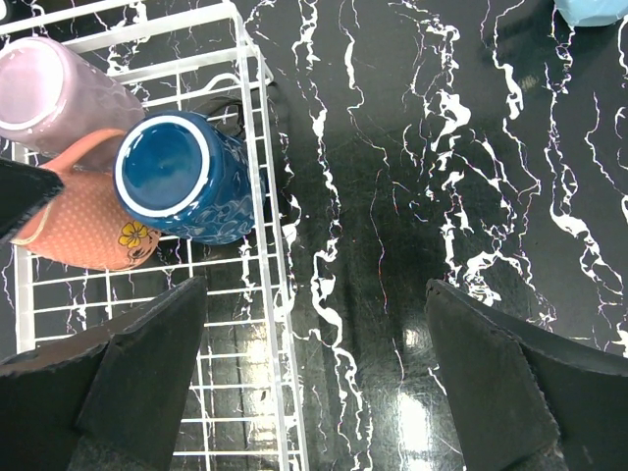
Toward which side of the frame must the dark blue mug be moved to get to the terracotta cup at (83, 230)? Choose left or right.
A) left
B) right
A) left
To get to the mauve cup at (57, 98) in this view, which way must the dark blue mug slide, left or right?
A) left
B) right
A) left
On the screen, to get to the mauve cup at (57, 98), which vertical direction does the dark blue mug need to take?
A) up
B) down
A) up
